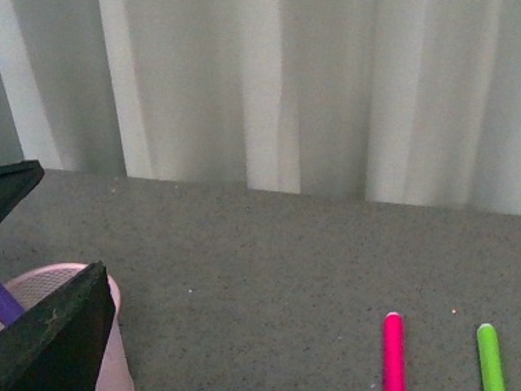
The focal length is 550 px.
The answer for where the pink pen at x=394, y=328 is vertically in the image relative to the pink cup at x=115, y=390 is up.
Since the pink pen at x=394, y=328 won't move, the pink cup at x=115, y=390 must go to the right in the image to meet it.
